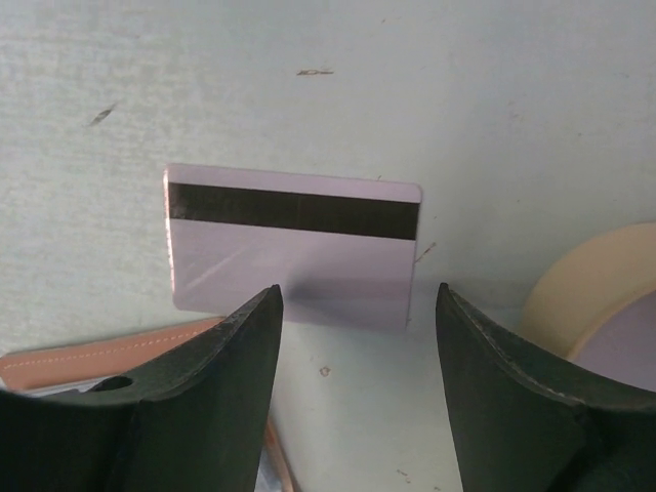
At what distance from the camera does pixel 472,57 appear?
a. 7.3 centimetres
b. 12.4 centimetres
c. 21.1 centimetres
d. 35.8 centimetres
b. 12.4 centimetres
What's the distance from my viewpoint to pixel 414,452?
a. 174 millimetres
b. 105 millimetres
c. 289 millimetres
a. 174 millimetres
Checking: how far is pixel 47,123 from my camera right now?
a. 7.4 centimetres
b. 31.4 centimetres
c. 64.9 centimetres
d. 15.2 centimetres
d. 15.2 centimetres
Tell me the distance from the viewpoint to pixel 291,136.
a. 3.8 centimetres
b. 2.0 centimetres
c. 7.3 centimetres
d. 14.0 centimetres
d. 14.0 centimetres
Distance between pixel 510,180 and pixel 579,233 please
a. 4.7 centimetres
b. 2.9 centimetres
b. 2.9 centimetres
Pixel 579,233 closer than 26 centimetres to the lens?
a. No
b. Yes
b. Yes
